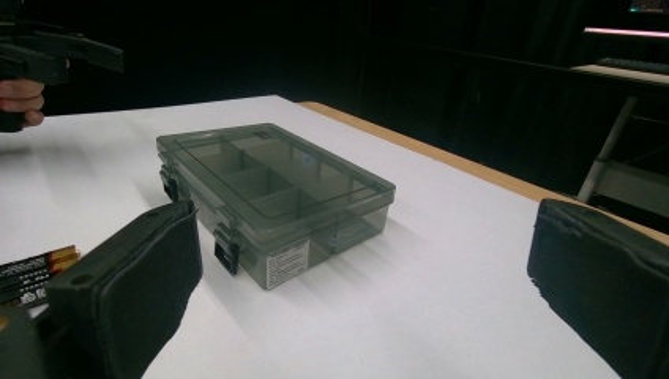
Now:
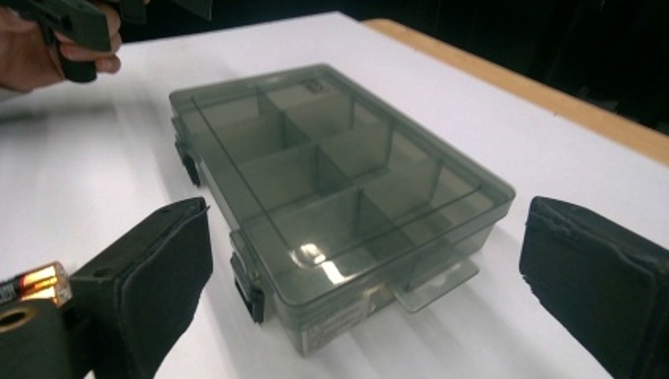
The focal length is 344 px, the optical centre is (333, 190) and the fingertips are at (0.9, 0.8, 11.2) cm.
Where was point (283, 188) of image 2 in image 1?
[248, 190]
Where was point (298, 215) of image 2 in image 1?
[264, 199]
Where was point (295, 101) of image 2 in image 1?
[251, 144]
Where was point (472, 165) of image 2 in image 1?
[368, 173]
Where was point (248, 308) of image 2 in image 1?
[226, 267]
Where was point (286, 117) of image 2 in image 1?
[244, 153]
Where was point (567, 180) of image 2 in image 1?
[440, 195]
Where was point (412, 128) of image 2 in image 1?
[332, 158]
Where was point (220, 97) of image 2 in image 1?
[196, 142]
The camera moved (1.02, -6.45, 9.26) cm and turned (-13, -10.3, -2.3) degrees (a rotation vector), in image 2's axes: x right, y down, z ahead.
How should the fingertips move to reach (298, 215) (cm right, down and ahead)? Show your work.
In image 1: (264, 199)
Lens distortion: small
With the camera's turn undone = (264, 199) rotated by (13, 10.3, 2.3) degrees = (328, 119)
Shift in y = 119 - 215 = -96 px
Pixels from centre = 119 - 190 = -71 px
Depth = (focal length * move down - pixels from centre * move ahead) / shift = (344 * (-6.45) - (-71) * 9.26) / (-96) = (-2218.8 - (-657.46)) / (-96) = -1561.34 / (-96) = 16.3 cm
Right of the camera = (x - centre x) * depth / focal length = (298 - 333) * 16.3 / 344 = -1.7 cm
Down from the camera = (y - centre y) * depth / focal length = (215 - 190) * 16.3 / 344 = 1.2 cm
Offset = (right, down, depth) - fingertips = (-1.7, 1.2, 16.3) - (0.9, 0.8, 11.2) = (-2.6, 0.4, 5.1) cm
Between the fingers? no
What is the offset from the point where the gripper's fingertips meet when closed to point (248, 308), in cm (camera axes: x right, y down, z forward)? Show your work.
In image 1: (226, 267)
Lens distortion: small
With the camera's turn undone = (226, 267) rotated by (13, 10.3, 2.3) degrees = (291, 183)
Shift in y = 183 - 308 = -125 px
Pixels from centre = 183 - 190 = -7 px
Depth = (focal length * move down - pixels from centre * move ahead) / shift = (344 * (-6.45) - (-7) * 9.26) / (-125) = (-2218.8 - (-64.82)) / (-125) = -2153.98 / (-125) = 17.2 cm
Right of the camera = (x - centre x) * depth / focal length = (248 - 333) * 17.2 / 344 = -4.2 cm
Down from the camera = (y - centre y) * depth / focal length = (308 - 190) * 17.2 / 344 = 5.9 cm
Offset = (right, down, depth) - fingertips = (-4.2, 5.9, 17.2) - (0.9, 0.8, 11.2) = (-5.1, 5.1, 6.0) cm
Between the fingers? no
